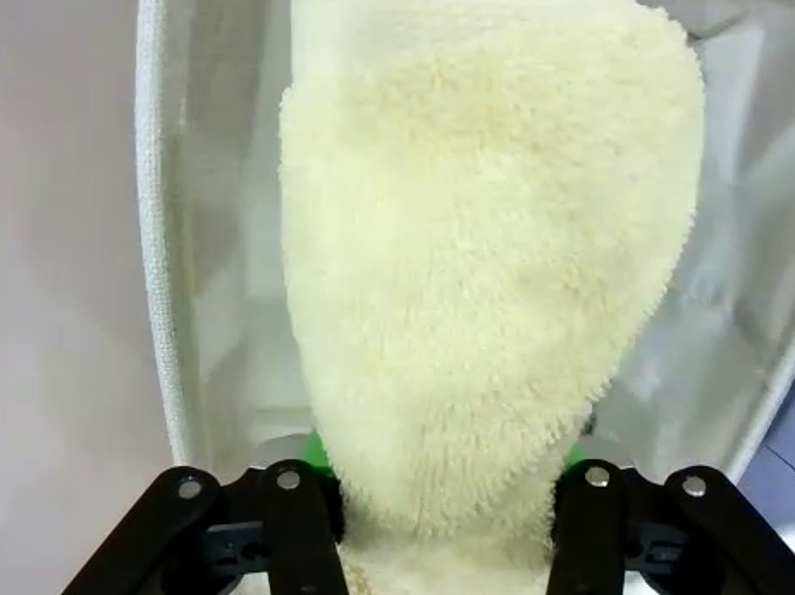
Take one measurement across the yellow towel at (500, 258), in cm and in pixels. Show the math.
Actual size: about 6.8 cm
Opposite edges: (284, 258), (677, 258)
Size in the image = 677 - 284 = 393 px
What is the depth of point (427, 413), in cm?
10.0
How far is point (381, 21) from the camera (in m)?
0.094
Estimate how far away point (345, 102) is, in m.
0.097
